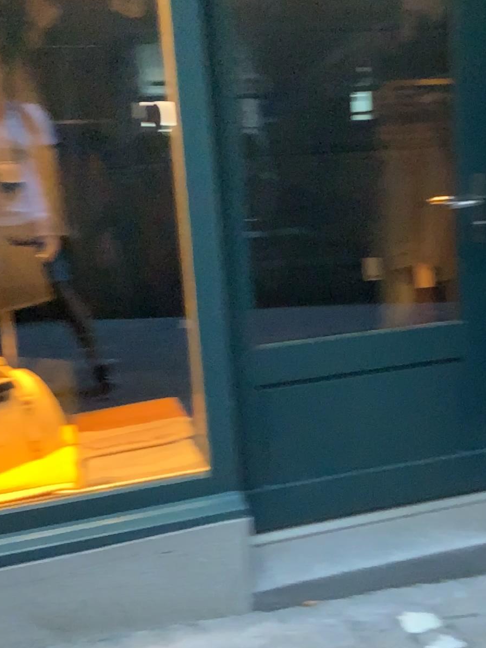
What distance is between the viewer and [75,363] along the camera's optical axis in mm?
2735

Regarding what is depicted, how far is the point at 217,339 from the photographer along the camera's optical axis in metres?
2.27

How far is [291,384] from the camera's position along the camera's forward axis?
100.0 inches

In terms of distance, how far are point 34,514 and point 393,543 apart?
1.01 metres

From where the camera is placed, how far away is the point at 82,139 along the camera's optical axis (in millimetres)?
2154

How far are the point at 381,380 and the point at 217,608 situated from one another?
81 centimetres

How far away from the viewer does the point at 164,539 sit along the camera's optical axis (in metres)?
2.26

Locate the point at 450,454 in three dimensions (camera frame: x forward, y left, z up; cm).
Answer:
(269, -65, -41)

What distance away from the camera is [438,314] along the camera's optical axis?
2.70 meters

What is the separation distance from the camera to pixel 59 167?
2173 mm

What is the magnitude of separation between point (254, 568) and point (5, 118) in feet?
4.71

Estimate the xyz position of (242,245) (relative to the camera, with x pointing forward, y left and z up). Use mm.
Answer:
(2380, 1, 216)

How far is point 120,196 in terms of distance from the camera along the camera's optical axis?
7.20ft

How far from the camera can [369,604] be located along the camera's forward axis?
2320 millimetres

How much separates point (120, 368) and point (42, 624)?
978 millimetres

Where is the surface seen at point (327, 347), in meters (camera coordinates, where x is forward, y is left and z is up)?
(2.54, -0.25, -0.07)
